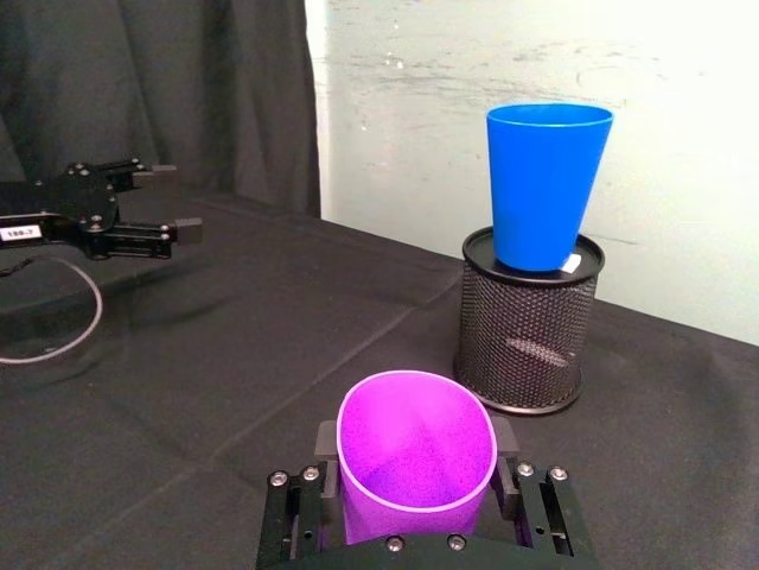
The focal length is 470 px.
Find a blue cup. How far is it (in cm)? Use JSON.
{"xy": [544, 183], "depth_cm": 23.1}
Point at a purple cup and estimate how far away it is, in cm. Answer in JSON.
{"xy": [414, 456], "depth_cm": 17.3}
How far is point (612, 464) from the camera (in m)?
0.260
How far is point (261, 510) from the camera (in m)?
0.237
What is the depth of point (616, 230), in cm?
68.6
